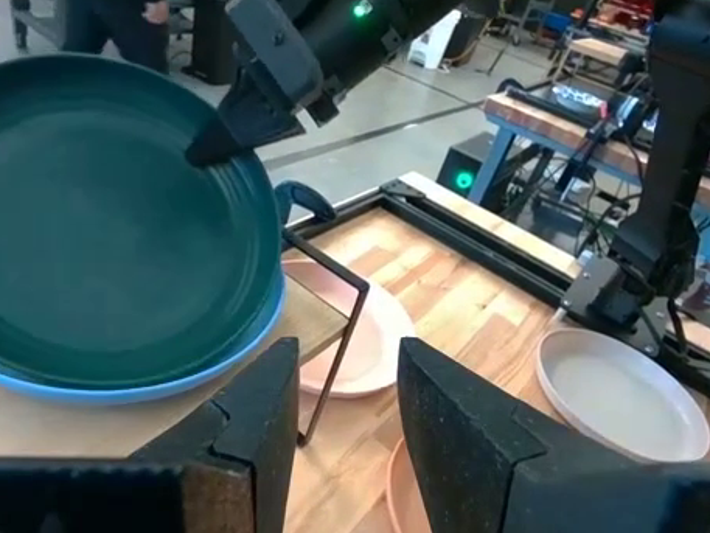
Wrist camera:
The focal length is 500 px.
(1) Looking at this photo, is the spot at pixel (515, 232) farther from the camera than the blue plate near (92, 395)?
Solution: Yes
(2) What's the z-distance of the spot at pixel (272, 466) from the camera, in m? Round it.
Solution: The depth is 0.07 m.
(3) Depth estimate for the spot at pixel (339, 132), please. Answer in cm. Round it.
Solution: It's 333 cm away.
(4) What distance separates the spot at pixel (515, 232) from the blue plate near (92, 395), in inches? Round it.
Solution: Best guess: 31 in.
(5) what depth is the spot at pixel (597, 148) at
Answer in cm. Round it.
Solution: 160 cm, roughly.
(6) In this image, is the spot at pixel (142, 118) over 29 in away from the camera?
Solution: No
